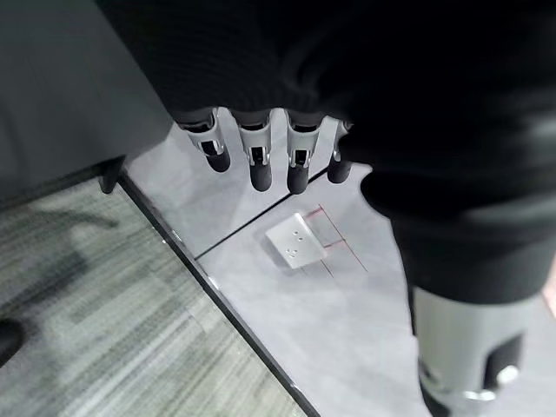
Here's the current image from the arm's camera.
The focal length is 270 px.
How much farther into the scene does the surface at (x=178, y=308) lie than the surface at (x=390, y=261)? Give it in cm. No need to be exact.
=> 27 centimetres
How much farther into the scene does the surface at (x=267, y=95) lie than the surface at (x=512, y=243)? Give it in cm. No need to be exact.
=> 2 centimetres
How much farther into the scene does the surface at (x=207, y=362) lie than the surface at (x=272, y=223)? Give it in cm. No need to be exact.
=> 18 centimetres
